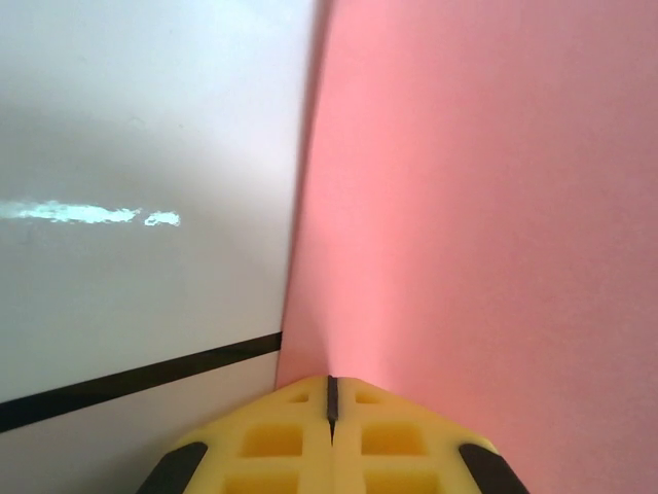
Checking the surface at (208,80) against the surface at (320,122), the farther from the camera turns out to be the surface at (320,122).
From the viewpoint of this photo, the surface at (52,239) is 52 mm away.
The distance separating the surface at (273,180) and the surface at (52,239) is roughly 39 mm.
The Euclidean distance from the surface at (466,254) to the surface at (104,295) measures 90 mm.
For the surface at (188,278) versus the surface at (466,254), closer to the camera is the surface at (188,278).
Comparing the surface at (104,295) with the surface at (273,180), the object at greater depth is the surface at (273,180).
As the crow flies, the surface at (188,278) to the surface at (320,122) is 43 mm.
